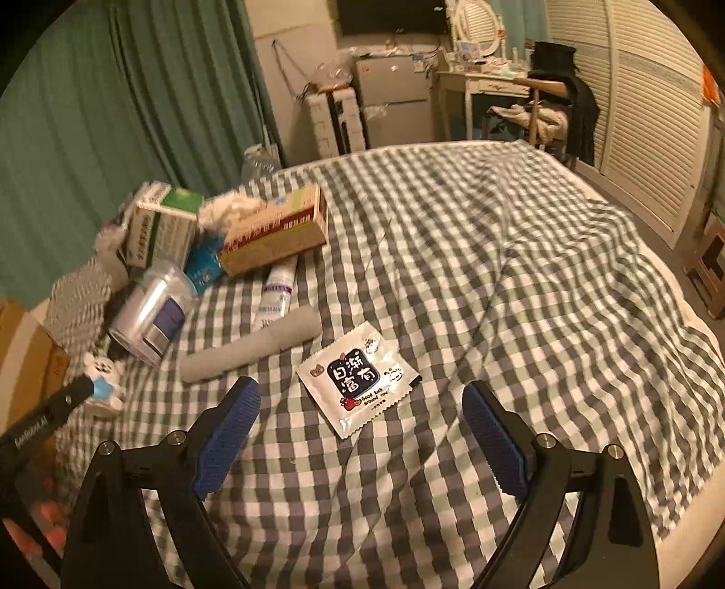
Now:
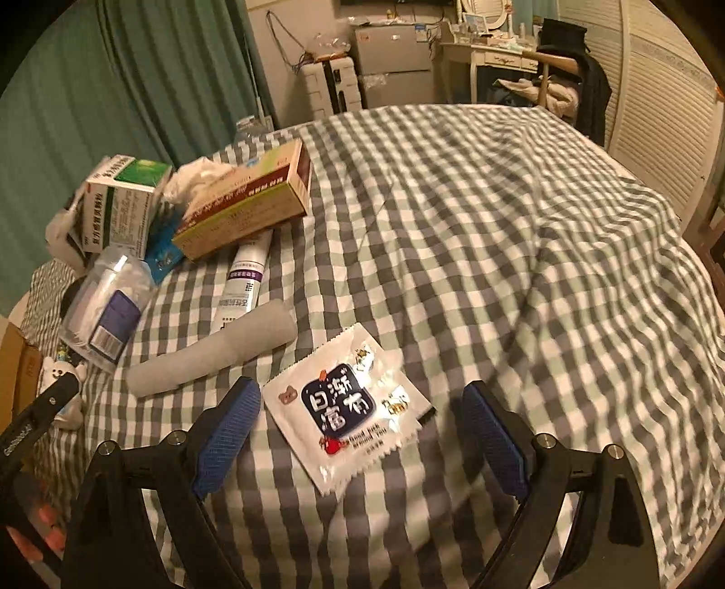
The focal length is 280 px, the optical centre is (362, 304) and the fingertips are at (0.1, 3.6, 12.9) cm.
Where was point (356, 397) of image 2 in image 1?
[366, 370]
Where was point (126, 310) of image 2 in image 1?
[175, 314]
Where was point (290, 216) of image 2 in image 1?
[314, 245]
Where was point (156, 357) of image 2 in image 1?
[203, 351]
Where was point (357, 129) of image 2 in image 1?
[362, 172]
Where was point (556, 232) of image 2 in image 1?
[517, 252]
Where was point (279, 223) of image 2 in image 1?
[305, 250]
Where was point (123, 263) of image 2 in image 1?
[172, 275]
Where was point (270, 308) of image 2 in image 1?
[301, 312]
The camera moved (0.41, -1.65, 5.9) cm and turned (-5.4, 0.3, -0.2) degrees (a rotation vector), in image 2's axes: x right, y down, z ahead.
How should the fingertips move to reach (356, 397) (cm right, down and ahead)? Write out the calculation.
In image 1: (366, 370)
Lens distortion: small
Corrected for the turn = (366, 370) rotated by (5.4, -0.3, 0.2) degrees = (364, 343)
Shift in y = 343 - 397 = -54 px
Pixels from centre = 343 - 304 = 39 px
Depth = (focal length · move down - pixels from centre · move ahead) / shift = (280 · (-1.65) - 39 · 5.9) / (-54) = (-462 - 230.1) / (-54) = -692.1 / (-54) = 12.8 cm
Right of the camera ≈ -0.3 cm
Down from the camera ≈ 4.4 cm
From the fingertips = (right, down, depth) - fingertips = (-0.3, 4.4, 12.8) - (0.1, 3.6, 12.9) = (-0.4, 0.8, -0.1) cm
If I closed now, would that point be between the fingertips? yes
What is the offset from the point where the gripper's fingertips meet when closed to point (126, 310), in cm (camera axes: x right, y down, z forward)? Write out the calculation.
In image 1: (175, 314)
Lens distortion: too large to triangulate
Depth ≈ 15.3 cm
Right of the camera ≈ -17.5 cm
Down from the camera ≈ 0.5 cm
From the fingertips = (right, down, depth) - fingertips = (-17.5, 0.5, 15.3) - (0.1, 3.6, 12.9) = (-17.6, -3.1, 2.4) cm
If I closed now, would that point be between the fingertips? no
